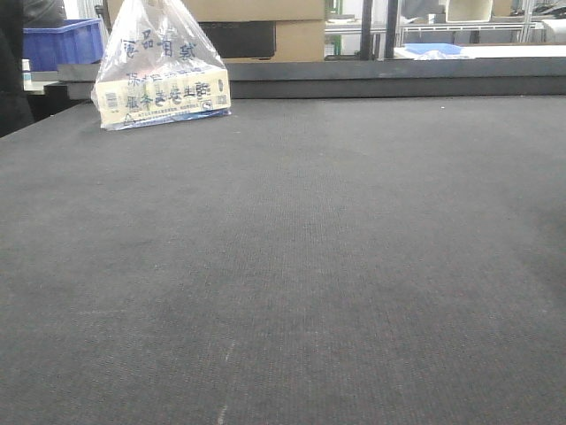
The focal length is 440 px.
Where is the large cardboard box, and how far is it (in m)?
(299, 25), 0.977 m
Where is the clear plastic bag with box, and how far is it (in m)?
(147, 75), 0.767 m
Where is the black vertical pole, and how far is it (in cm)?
(365, 16), 197.3 cm
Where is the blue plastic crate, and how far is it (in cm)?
(76, 41), 177.9 cm
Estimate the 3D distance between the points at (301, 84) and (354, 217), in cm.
62.3
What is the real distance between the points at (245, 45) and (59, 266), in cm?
77.1
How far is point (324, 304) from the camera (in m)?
0.306
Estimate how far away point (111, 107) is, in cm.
75.8
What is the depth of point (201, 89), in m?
0.817
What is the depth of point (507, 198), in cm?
47.0
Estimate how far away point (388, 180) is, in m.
0.524
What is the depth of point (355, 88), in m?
0.983
